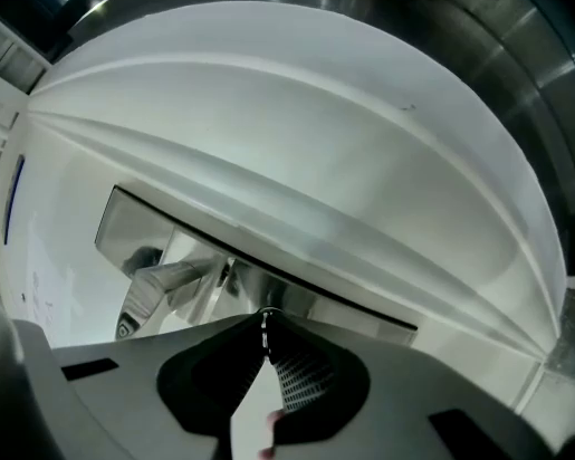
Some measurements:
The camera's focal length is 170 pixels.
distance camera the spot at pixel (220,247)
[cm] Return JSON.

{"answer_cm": 11.6}

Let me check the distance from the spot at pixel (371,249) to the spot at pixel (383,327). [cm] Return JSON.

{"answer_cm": 7.2}

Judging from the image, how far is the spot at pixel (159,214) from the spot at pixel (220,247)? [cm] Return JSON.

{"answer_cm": 6.2}

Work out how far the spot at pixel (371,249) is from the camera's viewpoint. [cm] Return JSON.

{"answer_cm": 10.1}

